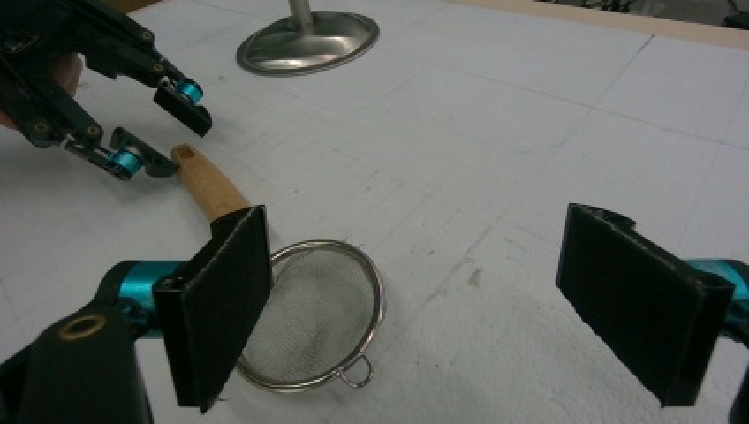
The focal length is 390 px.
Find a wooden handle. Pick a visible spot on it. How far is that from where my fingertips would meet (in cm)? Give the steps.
Where the fingertips would meet: pixel (404, 234), depth ~ 11.2 cm
Wooden handle: pixel (219, 198), depth ~ 21.2 cm
Ahead = object depth - fingertip depth = 21.2 - 11.2 = 10.0 cm
Right of the fingertips ~ -9.4 cm
Down from the fingertips ~ -1.4 cm
Distance = sqrt(ahead**2 + right**2 + down**2) = sqrt(10.0**2 + (-9.4)**2 + (-1.4)**2) = 13.8 cm
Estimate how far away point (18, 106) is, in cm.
20.1
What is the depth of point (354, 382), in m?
0.151
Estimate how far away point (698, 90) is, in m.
0.255
